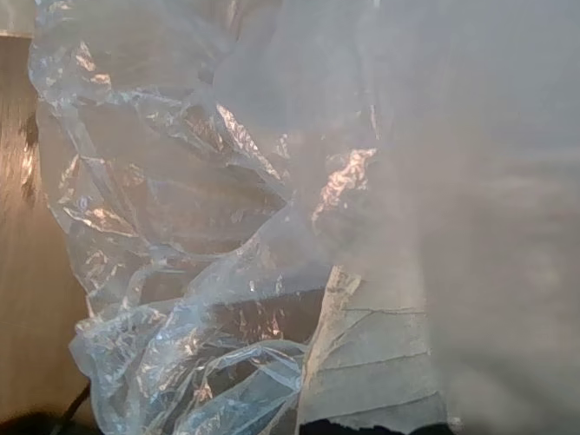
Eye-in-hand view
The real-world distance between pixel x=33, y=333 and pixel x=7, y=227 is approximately 160 millimeters.
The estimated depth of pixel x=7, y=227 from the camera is 887 millimeters.
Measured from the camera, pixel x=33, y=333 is 876 millimeters away.
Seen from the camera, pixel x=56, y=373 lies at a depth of 864 millimeters.
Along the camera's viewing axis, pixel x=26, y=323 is 879 millimeters out.
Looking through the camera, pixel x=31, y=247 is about 873 millimeters away.
